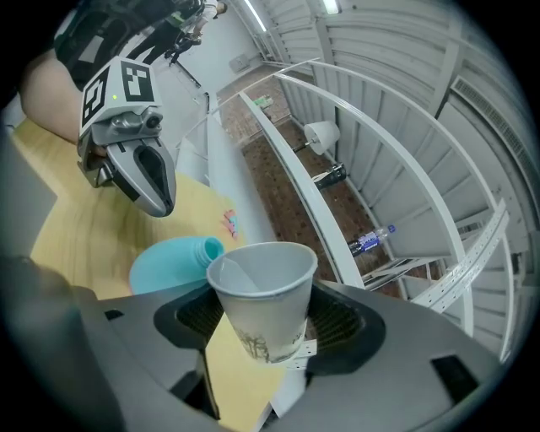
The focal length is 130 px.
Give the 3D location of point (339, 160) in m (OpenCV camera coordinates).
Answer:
(0.612, -0.471, 0.948)

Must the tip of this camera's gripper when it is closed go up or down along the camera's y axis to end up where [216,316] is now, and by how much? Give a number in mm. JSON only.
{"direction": "down", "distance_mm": 21}

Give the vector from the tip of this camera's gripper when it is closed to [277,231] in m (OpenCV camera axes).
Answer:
(0.093, 0.083, 1.012)

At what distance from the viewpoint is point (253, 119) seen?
1.772 m

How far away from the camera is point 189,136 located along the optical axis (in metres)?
1.242

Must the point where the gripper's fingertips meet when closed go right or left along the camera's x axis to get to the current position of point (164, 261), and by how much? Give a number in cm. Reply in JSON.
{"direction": "left", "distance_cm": 8.4}

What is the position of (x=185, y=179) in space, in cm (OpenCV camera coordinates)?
(-21.5, -9.7, 29.5)

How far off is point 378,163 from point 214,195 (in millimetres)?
795

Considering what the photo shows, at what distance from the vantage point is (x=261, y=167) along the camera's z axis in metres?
1.403

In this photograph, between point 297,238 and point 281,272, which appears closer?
point 281,272

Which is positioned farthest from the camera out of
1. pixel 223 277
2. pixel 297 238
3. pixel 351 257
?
pixel 297 238

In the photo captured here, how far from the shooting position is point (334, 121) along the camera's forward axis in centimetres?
64.9

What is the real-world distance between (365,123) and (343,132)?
0.949ft

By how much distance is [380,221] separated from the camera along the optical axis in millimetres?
721

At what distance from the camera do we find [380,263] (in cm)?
71.3

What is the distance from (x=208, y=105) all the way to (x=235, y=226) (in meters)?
4.509

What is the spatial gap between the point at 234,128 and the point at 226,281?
2446 mm

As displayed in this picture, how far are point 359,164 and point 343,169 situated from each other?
356 millimetres

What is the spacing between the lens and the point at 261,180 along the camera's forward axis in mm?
1347

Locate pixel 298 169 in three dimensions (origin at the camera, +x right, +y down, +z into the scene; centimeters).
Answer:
(12.0, -18.3, 47.2)

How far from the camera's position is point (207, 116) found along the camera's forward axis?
110.7 cm

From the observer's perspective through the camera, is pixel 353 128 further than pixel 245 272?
Yes

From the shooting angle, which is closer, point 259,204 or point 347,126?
point 347,126

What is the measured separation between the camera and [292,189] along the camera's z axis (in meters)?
1.172

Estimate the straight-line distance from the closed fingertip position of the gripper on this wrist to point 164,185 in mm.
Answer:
155

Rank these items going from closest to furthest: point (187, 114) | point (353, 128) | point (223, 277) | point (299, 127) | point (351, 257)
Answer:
point (223, 277) → point (351, 257) → point (353, 128) → point (299, 127) → point (187, 114)

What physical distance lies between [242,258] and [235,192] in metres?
0.751
